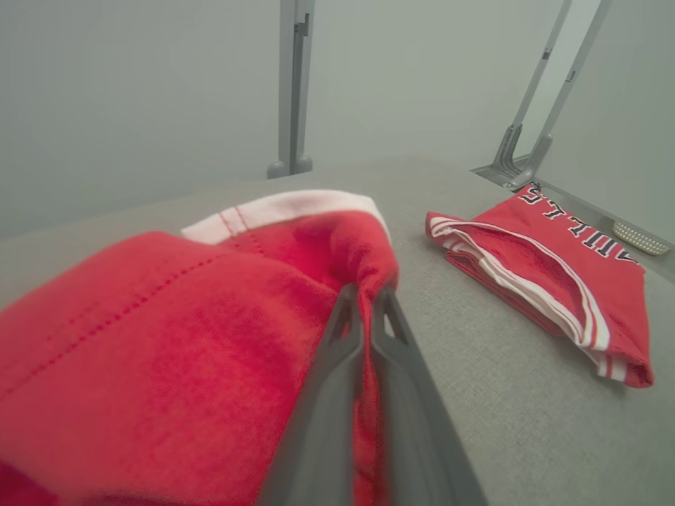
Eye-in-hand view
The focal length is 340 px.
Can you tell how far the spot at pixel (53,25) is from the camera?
45.0 cm
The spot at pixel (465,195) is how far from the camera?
48.8 cm
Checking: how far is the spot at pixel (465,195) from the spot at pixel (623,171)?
68.0 cm
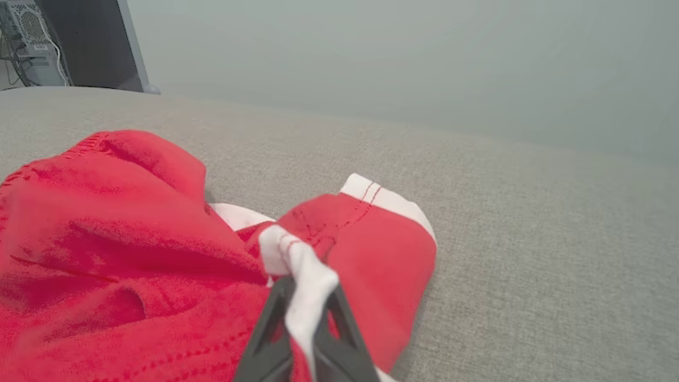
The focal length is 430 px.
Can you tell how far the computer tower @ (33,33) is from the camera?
136.4 cm
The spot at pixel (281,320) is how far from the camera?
8.4 cm
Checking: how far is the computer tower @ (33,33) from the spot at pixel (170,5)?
92.4 cm
